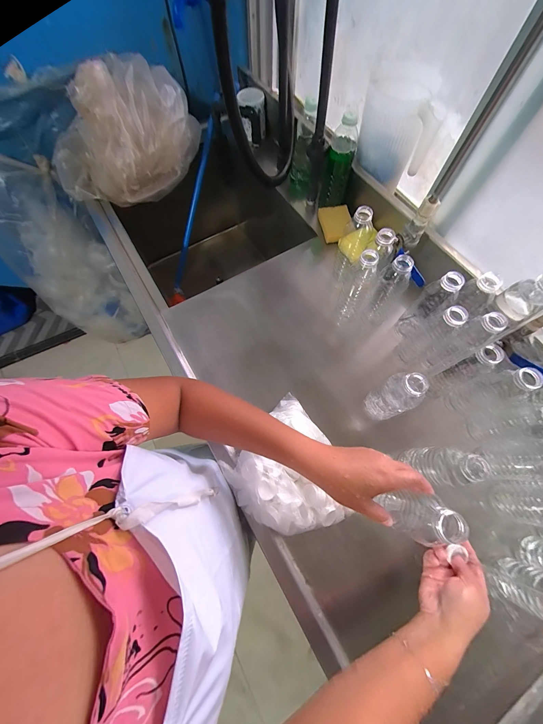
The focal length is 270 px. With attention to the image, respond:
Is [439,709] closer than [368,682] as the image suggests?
No

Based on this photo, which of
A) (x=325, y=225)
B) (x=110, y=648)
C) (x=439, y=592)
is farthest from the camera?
(x=325, y=225)

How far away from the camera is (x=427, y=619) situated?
339 millimetres

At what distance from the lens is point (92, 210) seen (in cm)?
79.5

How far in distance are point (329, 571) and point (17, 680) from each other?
0.449 meters

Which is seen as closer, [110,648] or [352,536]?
[110,648]

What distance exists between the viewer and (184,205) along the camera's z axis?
3.422 feet

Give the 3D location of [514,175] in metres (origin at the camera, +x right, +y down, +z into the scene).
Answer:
(0.437, -0.335, 0.480)

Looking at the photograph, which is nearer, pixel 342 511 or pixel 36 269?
pixel 342 511

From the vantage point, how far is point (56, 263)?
1129 mm

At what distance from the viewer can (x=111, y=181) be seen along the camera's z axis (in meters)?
0.771

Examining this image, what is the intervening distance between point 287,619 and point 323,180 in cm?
152.5

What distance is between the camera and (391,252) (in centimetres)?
52.5

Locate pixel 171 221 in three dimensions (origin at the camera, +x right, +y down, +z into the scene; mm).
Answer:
(-419, -591, 1122)

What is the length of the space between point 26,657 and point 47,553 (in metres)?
0.047

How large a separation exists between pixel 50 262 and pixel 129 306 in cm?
34.1

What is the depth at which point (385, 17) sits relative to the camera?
0.567 meters

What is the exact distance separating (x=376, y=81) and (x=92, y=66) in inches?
25.64

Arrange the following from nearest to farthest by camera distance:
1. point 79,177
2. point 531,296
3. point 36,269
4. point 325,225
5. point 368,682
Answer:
point 368,682 → point 531,296 → point 325,225 → point 79,177 → point 36,269

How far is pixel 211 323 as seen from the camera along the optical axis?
0.639m

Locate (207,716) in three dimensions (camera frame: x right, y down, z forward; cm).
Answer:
(-5.0, 27.4, 20.6)

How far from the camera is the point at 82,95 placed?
0.646m

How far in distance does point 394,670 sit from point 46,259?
1539mm
